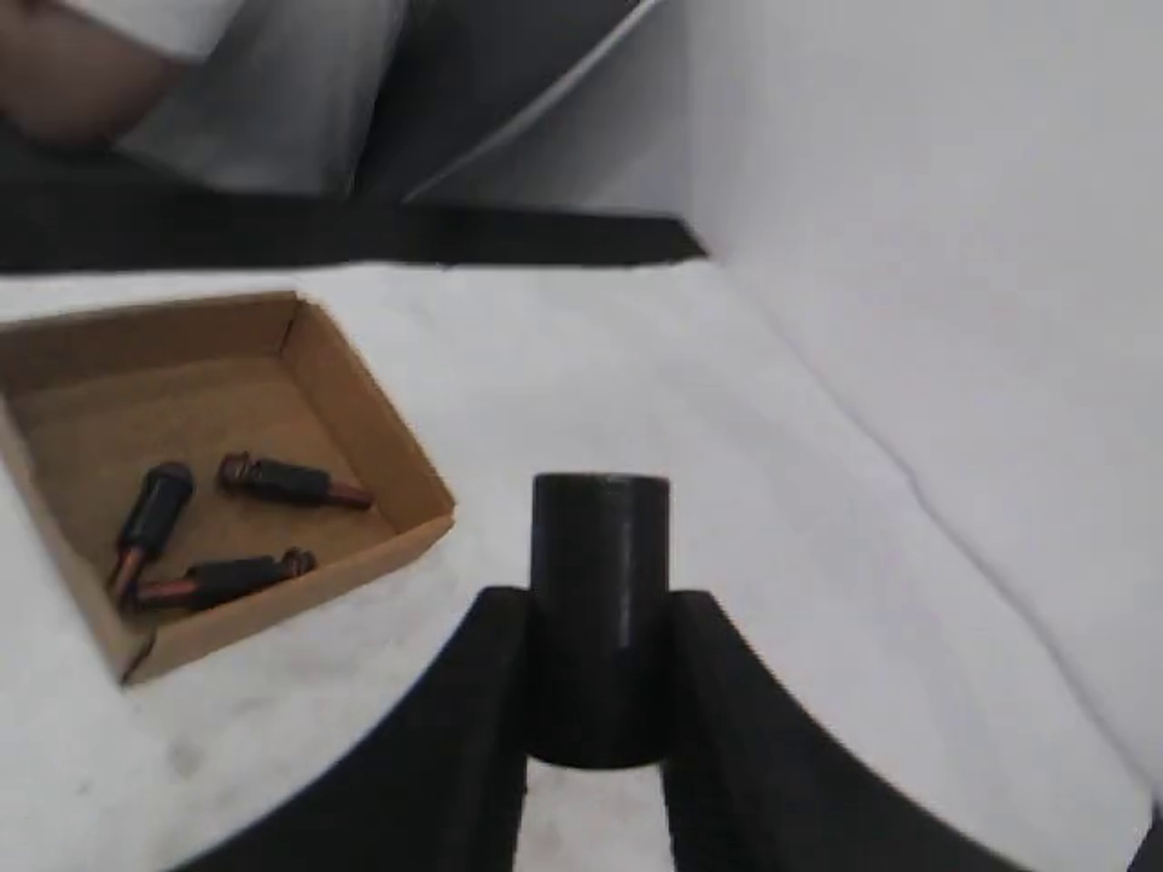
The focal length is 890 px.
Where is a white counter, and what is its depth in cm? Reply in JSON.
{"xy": [762, 473], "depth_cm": 69.7}
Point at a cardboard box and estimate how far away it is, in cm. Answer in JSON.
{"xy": [366, 391], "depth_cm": 46.4}
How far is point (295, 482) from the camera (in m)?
0.429
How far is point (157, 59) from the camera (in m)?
0.497
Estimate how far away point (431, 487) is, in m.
0.446
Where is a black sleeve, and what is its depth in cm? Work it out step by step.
Pixel: (600, 538)
Opposite edges: (599, 475), (599, 767)
Size in the image = 767 − 475 = 292 px
Physical size ≈ 3.2 cm
Distance = focal length × physical size / size in the image = 890 × 3.2 / 292 = 9.8 cm
